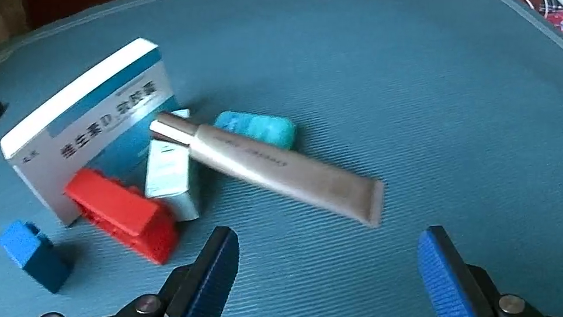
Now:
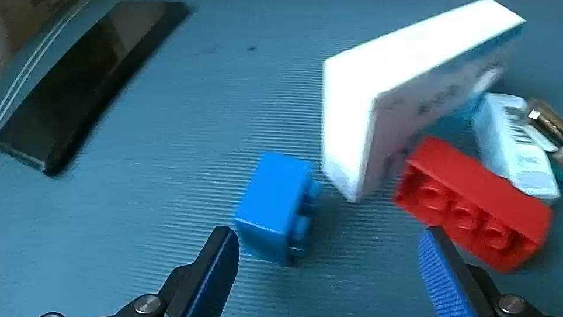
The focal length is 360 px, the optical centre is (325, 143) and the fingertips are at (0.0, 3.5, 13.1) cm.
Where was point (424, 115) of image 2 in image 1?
[74, 155]
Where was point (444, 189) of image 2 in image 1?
[93, 207]
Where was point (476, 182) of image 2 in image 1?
[107, 197]
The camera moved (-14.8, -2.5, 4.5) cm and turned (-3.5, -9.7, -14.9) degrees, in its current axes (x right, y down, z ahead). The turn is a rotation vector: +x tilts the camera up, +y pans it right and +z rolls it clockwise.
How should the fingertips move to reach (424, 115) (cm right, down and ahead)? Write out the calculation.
In image 1: (74, 155)
Lens distortion: too large to triangulate
Depth by eye ≈ 14.6 cm
Right of the camera = (x - centre x) · depth / focal length = (424 - 325) · 14.6 / 360 = 4.0 cm
Down from the camera = (y - centre y) · depth / focal length = (115 - 143) · 14.6 / 360 = -1.1 cm
From the fingertips = (right, down, depth) - fingertips = (4.0, -1.1, 14.6) - (0.0, 3.5, 13.1) = (4.0, -4.6, 1.5) cm
If I closed now, would that point be between the fingertips? no
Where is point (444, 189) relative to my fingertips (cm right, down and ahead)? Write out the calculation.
In image 1: (93, 207)
Lens distortion: too large to triangulate
Depth by eye ≈ 13.9 cm
Right of the camera ≈ 4.8 cm
Down from the camera ≈ 1.9 cm
From the fingertips = (right, down, depth) - fingertips = (4.8, 1.9, 13.9) - (0.0, 3.5, 13.1) = (4.8, -1.6, 0.8) cm
If I closed now, would that point be between the fingertips? maybe
